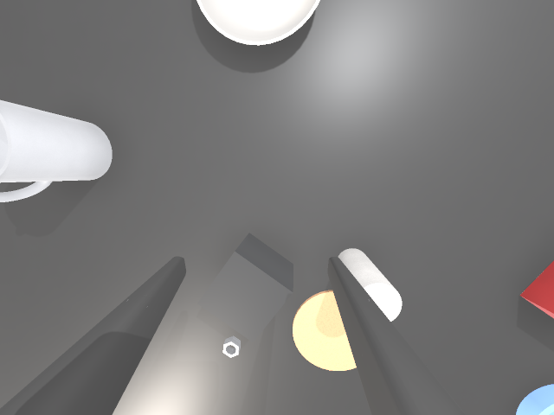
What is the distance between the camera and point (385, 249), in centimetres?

~24.9 centimetres.

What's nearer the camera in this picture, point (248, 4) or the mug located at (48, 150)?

The mug located at (48, 150).

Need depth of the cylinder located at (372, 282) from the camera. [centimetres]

~17.4 centimetres.

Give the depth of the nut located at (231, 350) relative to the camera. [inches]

~11.0 inches.

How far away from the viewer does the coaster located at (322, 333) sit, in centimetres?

~26.6 centimetres.

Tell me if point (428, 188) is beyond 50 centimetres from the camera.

No.

